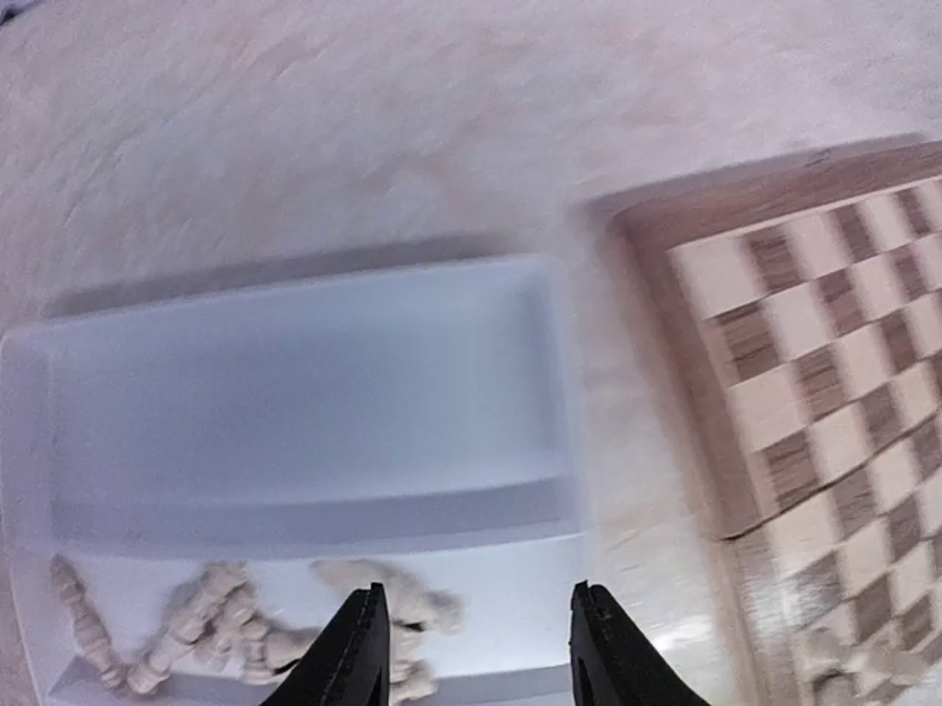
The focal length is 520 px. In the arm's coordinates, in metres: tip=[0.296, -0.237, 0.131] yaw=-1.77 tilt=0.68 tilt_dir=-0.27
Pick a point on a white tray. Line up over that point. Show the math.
White tray: at (380, 415)
Where the gripper would land: (463, 540)
Offset right in the image ≈ -0.033 m
Offset up in the image ≈ 0.052 m
Image right, in the arm's axes = (cos(yaw), sin(yaw)) = (cos(-1.77), sin(-1.77)) = (-0.198, -0.980)
Image up, in the arm's axes = (-sin(yaw), cos(yaw)) = (0.980, -0.198)
Move = offset right * image right + offset up * image up = -0.033 * (-0.198, -0.980) + 0.052 * (0.980, -0.198) = (0.057, 0.022) m
Target = tip + move = (0.296, -0.237) + (0.057, 0.022) = (0.353, -0.215) m
Distance to move = sqrt(0.057^2 + 0.022^2) = 0.061 m
Lined up already (within 0.02 m)? 0.061 >= 0.02, so no
